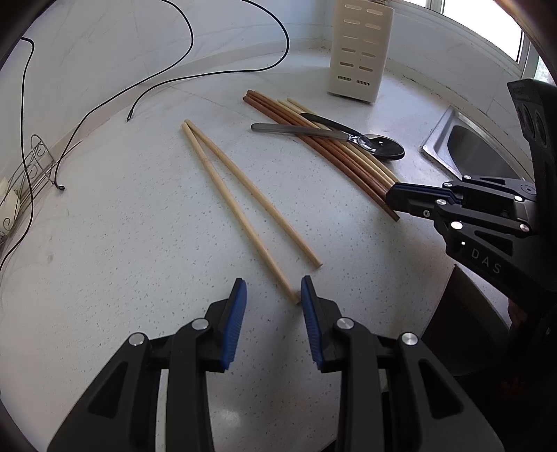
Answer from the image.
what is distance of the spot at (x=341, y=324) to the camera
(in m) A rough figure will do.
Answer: 0.08 m.
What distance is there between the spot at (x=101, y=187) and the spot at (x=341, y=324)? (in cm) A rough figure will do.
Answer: 27 cm.
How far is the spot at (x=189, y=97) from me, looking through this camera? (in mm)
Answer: 284 mm.
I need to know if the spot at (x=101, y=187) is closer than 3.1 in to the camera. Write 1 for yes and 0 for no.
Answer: 0
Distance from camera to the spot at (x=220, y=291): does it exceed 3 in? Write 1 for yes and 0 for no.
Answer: 1
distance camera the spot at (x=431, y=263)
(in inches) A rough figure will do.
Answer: 5 in.
